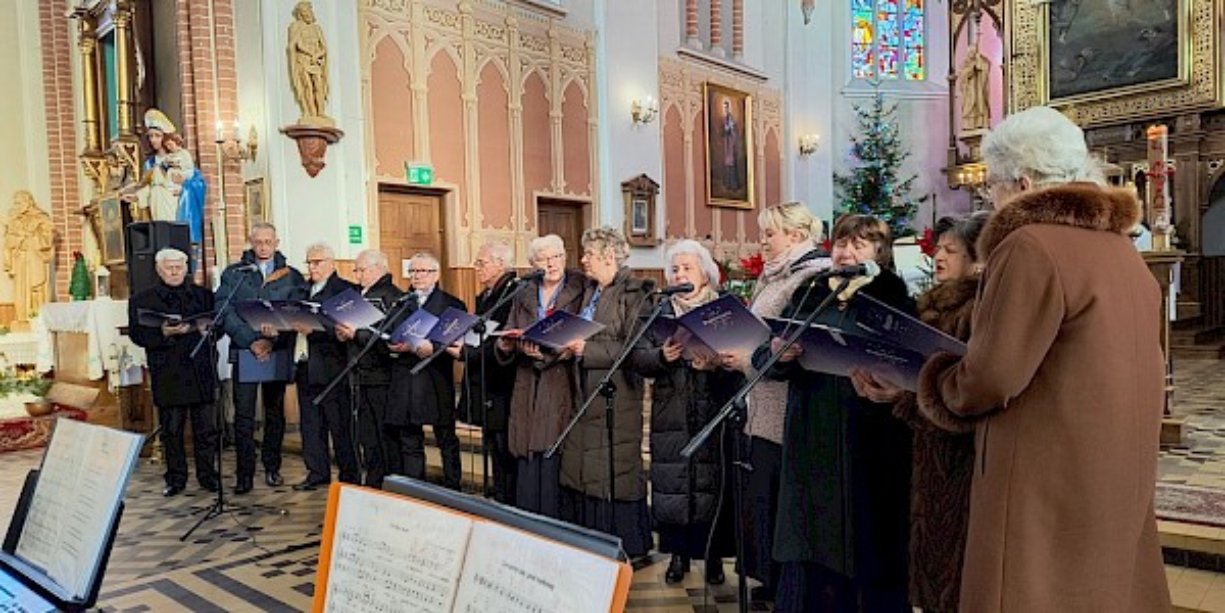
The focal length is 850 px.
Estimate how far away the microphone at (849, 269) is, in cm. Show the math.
Opposite edges: (820, 274), (879, 267)
Physical span across the line of sight ≈ 14.1 cm
Span in pixels = √((879 - 820)² + (274 - 267)²) = 59 px
Distance from the camera = focal length · physical span / span in pixels = 850 · 14.1 / 59 = 203.1 cm
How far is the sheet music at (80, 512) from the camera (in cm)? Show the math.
Opposite edges: (102, 425), (52, 593)
Physical span across the line of sight ≈ 35.4 cm
Span in pixels = √((102 - 52)² + (593 - 425)²) = 175 px
Distance from the camera = focal length · physical span / span in pixels = 850 · 35.4 / 175 = 171.9 cm
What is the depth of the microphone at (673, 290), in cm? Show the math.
Opposite edges: (652, 293), (694, 287)
Physical span across the line of sight ≈ 13.3 cm
Span in pixels = √((694 - 652)² + (293 - 287)²) = 42 px
Distance from the camera = focal length · physical span / span in pixels = 850 · 13.3 / 42 = 269.2 cm
